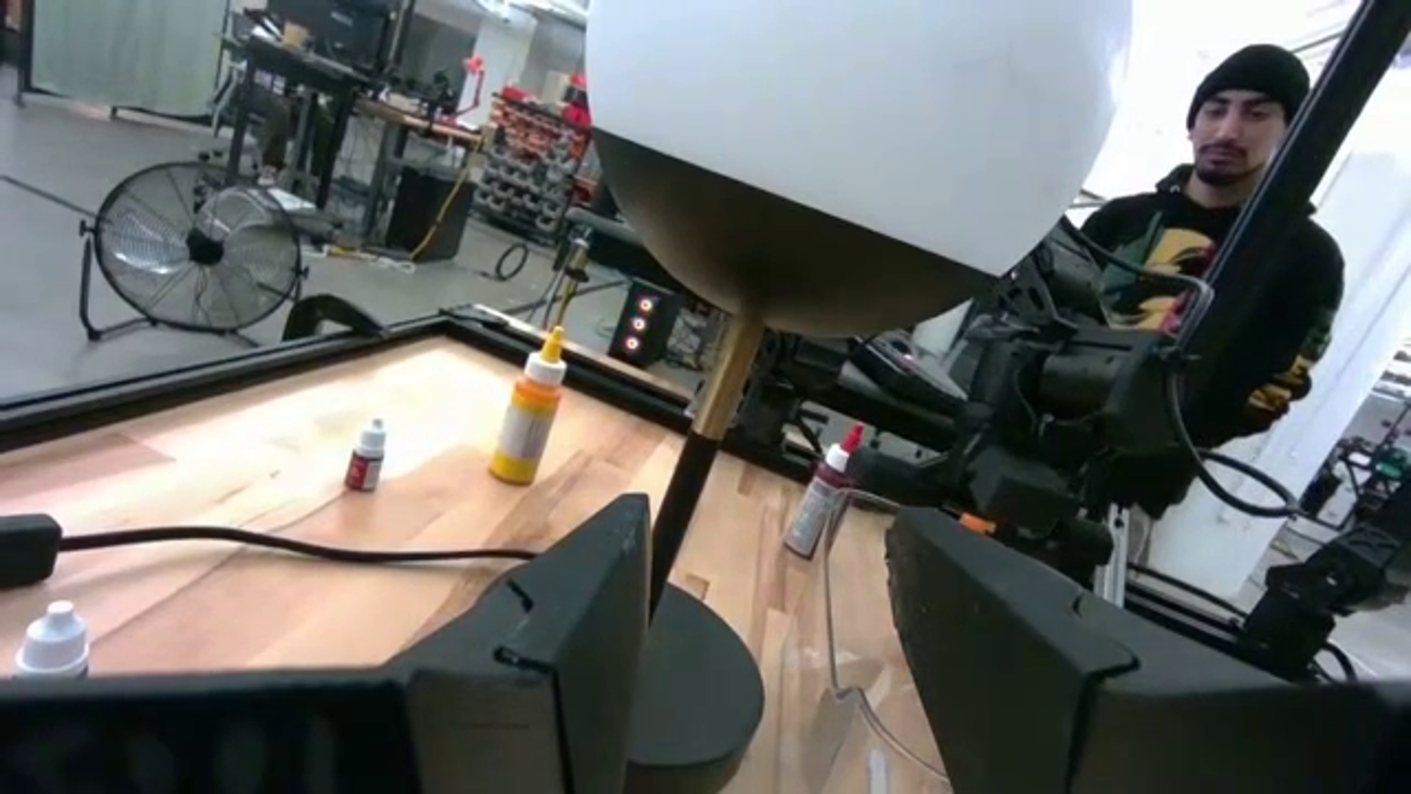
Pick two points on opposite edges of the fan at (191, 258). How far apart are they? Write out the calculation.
Physical size ≈ 47.6 cm
Opposite edges: (191, 328), (193, 163)
Size in the image = √((193 - 191)² + (328 - 163)²) = 165 px
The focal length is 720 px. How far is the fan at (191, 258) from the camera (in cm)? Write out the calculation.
Depth = focal length · physical size / size in the image = 720 · 47.6 / 165 = 207.7 cm
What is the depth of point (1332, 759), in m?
0.040
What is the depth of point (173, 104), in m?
4.015
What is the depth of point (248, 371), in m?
0.559
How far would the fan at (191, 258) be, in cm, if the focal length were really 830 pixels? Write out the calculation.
Depth = focal length · physical size / size in the image = 830 · 47.6 / 165 = 239.4 cm
